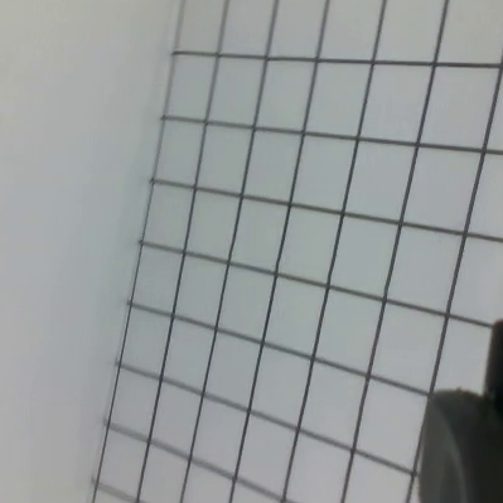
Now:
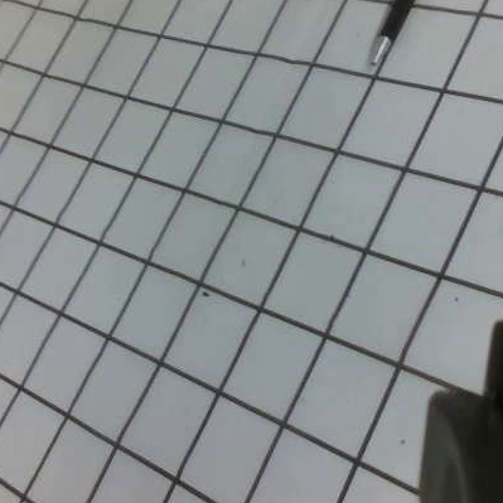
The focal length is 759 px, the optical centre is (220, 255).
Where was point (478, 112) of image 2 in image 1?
out of view
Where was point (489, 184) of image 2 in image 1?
out of view
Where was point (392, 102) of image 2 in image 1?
out of view
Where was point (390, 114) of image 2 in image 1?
out of view
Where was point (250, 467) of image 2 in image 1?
out of view
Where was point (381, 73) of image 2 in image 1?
out of view
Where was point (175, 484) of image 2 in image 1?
out of view
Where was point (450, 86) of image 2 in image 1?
out of view
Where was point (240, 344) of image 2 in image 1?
out of view
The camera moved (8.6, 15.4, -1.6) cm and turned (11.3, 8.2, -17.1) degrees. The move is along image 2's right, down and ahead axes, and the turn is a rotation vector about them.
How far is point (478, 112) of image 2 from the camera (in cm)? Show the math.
Match in image 1: out of view, so can't triangulate
Depth ~ 38.7 cm
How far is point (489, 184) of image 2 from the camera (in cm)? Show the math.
Match in image 1: out of view, so can't triangulate
Depth ~ 36.9 cm
